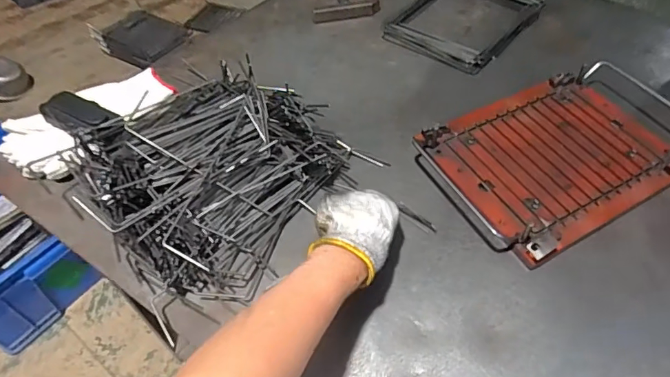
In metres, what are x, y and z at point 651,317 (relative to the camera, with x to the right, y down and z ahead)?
(0.337, 0.137, 0.458)

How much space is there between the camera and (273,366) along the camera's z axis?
1.016 ft

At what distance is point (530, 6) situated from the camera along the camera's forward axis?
0.842m

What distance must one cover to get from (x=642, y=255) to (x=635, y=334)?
0.336ft

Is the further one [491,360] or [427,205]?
[427,205]

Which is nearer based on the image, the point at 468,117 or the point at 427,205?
the point at 427,205

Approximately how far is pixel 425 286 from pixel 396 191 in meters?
0.141

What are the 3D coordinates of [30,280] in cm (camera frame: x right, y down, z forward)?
(-69.5, 21.6, 116.6)

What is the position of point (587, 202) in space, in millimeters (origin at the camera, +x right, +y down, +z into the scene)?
(316, 17, 555)

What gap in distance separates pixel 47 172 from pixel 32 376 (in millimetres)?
844

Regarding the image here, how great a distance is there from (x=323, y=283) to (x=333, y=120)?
0.344 m

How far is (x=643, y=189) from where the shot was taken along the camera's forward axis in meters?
0.567

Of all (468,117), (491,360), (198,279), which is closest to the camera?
(491,360)

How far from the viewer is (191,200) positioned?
0.553m

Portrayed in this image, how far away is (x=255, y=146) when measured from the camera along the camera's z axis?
0.596 meters

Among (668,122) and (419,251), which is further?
(668,122)

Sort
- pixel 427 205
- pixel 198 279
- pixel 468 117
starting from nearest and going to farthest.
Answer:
pixel 198 279
pixel 427 205
pixel 468 117

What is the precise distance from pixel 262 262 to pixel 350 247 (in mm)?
149

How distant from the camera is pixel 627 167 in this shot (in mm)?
591

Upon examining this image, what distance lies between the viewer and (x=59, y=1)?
2.101m

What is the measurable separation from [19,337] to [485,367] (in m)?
1.243

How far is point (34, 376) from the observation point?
1.208 meters

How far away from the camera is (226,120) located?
0.613 metres
